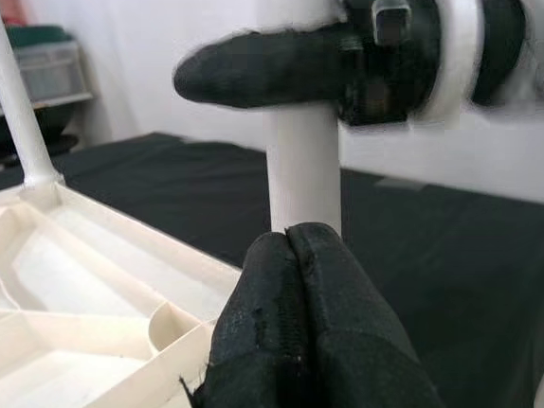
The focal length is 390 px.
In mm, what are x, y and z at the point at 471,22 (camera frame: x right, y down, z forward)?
(72, -65, 143)

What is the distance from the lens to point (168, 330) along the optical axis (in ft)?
0.749

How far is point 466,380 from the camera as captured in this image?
233 millimetres

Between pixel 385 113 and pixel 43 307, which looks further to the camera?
pixel 43 307

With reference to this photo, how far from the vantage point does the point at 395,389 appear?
0.057m

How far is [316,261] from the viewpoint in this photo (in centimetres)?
7.3

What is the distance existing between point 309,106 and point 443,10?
6.0 centimetres

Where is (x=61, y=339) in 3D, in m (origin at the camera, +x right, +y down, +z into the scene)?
(-0.134, 0.086, 0.247)

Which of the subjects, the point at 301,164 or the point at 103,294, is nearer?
the point at 301,164

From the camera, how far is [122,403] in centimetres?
17.9

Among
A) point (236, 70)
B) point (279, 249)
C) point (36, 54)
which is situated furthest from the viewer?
point (36, 54)

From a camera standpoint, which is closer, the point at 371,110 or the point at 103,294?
the point at 371,110

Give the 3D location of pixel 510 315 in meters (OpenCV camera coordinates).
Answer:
(0.170, 0.080, 0.281)

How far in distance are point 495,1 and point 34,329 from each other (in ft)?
0.987

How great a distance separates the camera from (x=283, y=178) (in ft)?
0.607

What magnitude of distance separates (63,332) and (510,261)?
1.159 ft

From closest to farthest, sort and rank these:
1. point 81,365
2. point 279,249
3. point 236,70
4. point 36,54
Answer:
point 279,249 < point 236,70 < point 81,365 < point 36,54

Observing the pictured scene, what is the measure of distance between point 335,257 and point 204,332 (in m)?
0.154

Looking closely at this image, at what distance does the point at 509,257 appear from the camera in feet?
1.147

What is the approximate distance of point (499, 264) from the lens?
34.1cm

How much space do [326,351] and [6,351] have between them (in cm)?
26.2

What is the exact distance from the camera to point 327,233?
8.5 cm

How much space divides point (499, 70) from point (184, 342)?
187 millimetres
